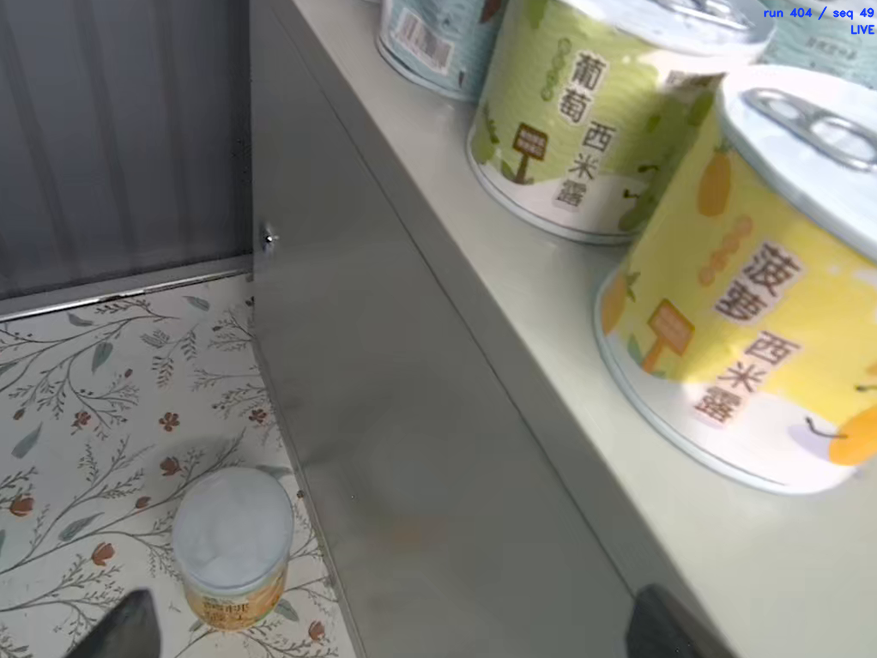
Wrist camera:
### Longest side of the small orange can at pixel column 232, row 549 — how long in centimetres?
10.5

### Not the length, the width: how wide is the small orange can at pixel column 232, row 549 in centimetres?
7.4

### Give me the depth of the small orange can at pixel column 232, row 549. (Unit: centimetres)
36.4

